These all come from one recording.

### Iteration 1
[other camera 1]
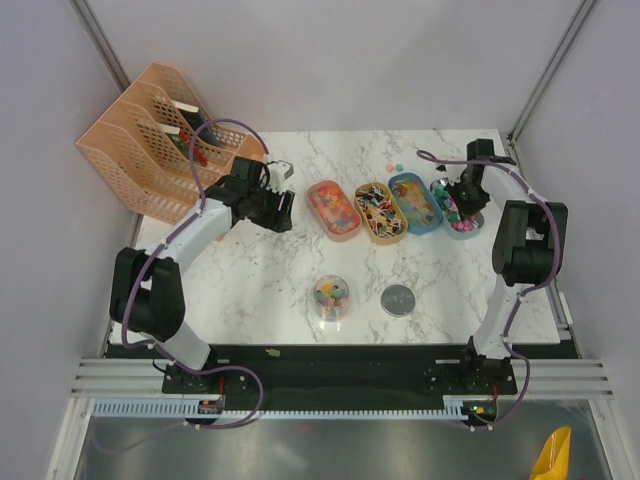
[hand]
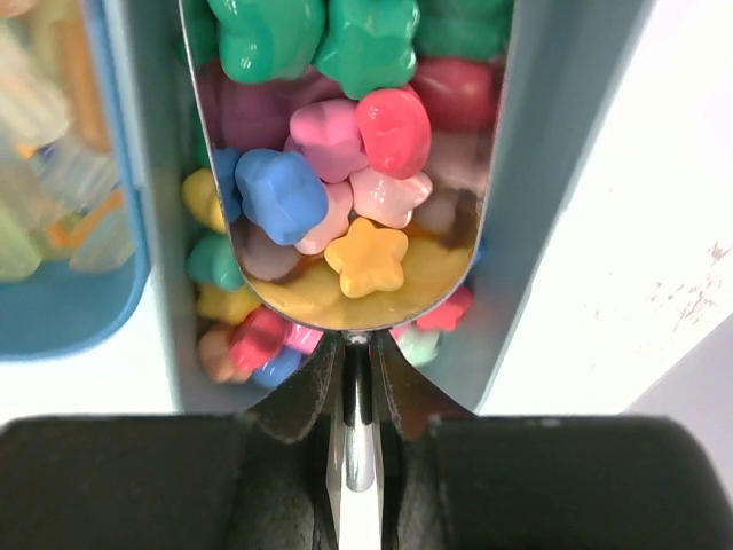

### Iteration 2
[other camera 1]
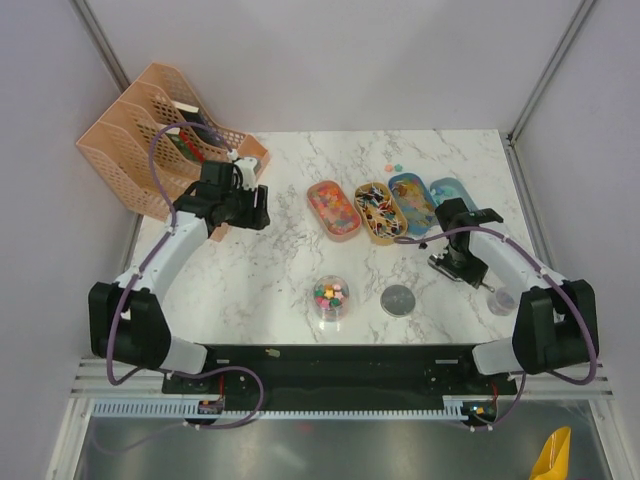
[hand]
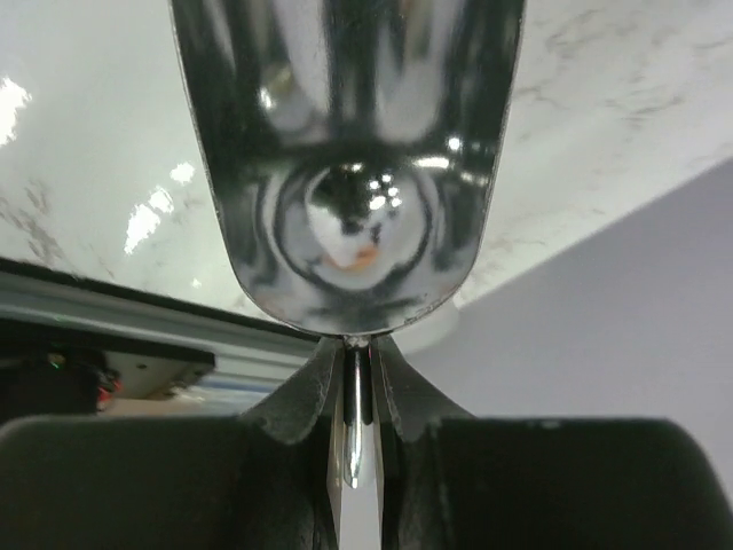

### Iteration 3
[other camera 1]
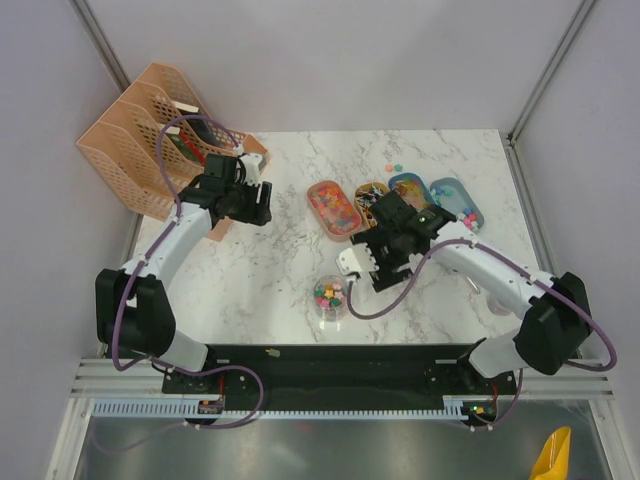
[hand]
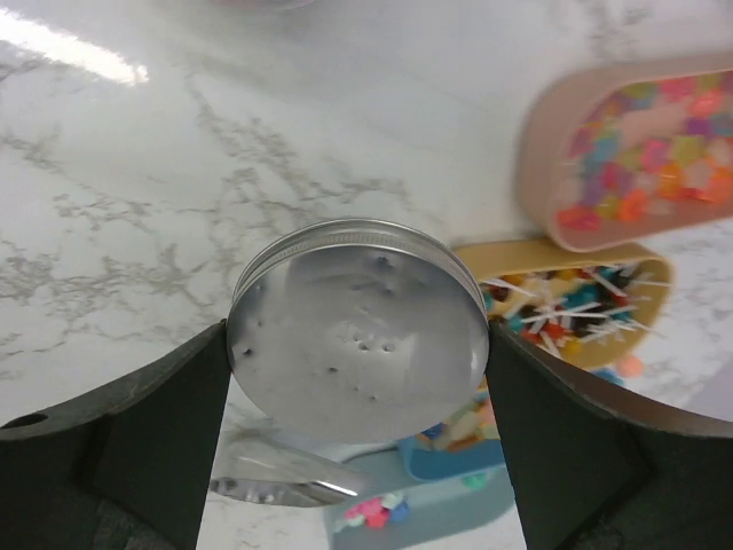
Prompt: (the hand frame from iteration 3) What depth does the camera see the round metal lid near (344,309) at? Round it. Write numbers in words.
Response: Fourteen centimetres.

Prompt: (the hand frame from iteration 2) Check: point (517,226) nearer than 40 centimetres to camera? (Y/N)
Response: Y.

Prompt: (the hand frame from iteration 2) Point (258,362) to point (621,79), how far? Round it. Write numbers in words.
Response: Twenty-nine centimetres.

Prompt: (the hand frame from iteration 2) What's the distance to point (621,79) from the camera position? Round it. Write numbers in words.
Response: Nineteen centimetres.

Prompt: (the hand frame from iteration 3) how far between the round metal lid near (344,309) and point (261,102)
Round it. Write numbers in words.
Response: Thirteen centimetres.

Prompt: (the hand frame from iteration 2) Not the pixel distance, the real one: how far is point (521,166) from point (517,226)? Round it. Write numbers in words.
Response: Five centimetres.

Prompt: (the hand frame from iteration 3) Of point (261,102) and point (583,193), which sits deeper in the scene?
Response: Point (583,193).

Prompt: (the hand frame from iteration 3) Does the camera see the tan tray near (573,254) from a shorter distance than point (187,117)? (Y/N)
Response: N.

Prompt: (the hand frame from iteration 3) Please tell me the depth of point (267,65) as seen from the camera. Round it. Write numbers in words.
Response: Twenty-one centimetres.

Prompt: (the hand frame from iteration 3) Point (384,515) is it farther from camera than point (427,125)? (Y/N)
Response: Y.

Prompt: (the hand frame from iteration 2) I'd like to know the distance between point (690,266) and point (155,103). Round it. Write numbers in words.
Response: Thirty-five centimetres.

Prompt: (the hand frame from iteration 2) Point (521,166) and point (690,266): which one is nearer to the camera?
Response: Point (521,166).

